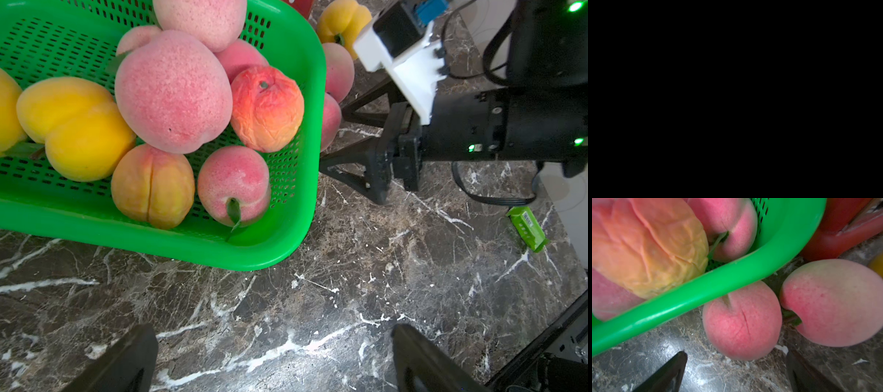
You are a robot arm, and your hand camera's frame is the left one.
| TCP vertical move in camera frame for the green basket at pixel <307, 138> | up |
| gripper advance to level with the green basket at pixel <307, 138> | 17.2 centimeters |
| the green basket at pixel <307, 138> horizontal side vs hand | right |
